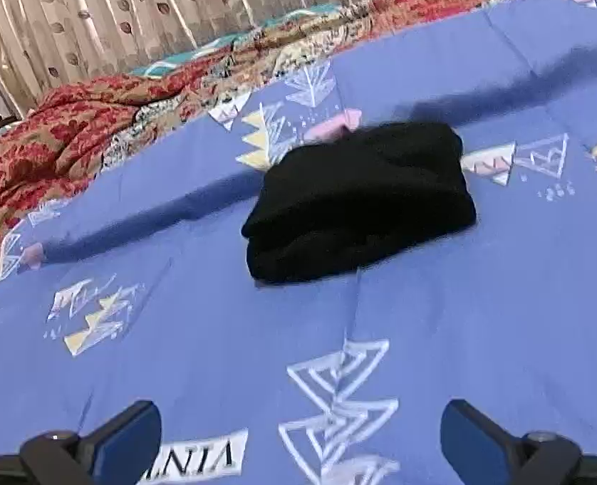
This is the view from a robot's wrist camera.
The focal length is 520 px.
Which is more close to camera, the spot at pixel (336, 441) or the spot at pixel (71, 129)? the spot at pixel (336, 441)
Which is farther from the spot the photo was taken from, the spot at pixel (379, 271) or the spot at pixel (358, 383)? the spot at pixel (379, 271)
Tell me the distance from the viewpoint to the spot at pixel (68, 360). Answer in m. 0.520 m
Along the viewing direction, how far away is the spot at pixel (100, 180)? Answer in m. 0.895 m
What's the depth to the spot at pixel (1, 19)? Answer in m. 1.385 m
